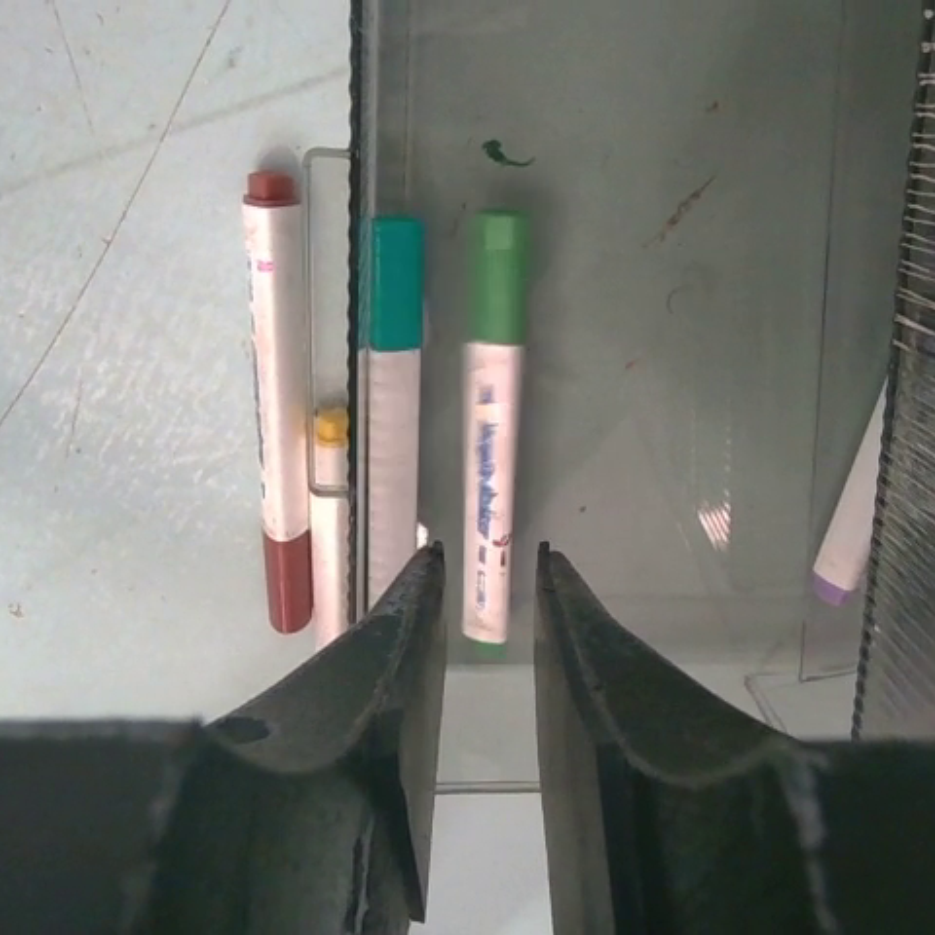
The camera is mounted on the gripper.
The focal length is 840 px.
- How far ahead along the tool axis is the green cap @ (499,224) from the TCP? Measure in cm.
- 9.5 cm.
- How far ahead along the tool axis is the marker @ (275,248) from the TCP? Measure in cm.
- 8.0 cm.
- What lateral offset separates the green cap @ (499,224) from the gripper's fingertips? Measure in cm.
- It's 0.2 cm right.
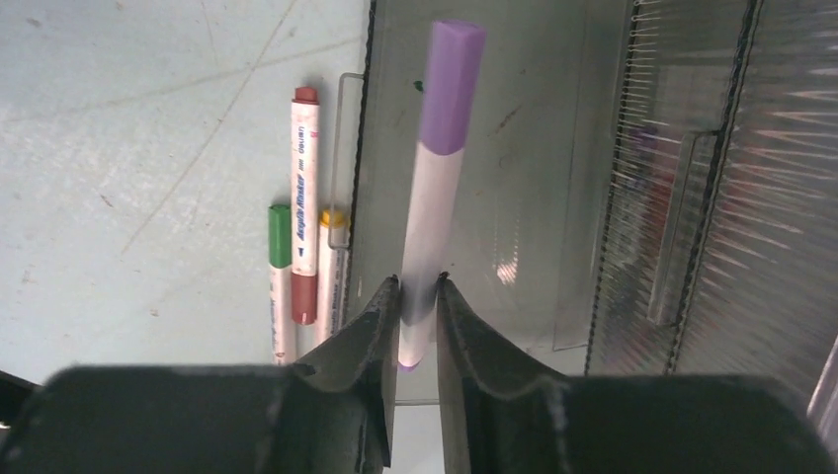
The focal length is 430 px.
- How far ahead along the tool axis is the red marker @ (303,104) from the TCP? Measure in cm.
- 8.4 cm.
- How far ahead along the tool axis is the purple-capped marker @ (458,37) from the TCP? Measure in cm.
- 1.1 cm.
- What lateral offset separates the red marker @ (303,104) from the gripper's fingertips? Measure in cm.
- It's 5.1 cm left.
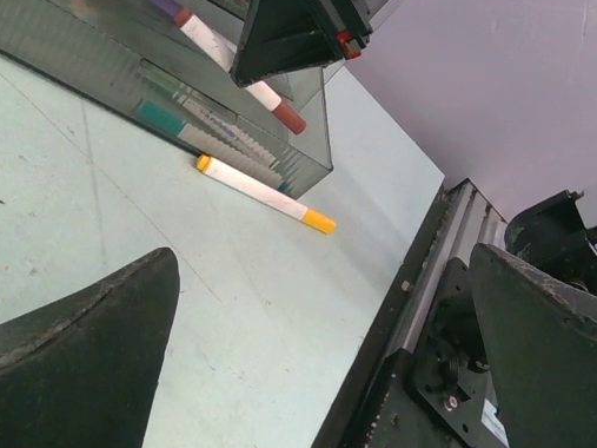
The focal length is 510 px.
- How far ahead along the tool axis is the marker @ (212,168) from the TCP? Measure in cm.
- 16.0 cm.
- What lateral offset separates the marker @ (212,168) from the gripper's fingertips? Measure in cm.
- It's 7.9 cm left.
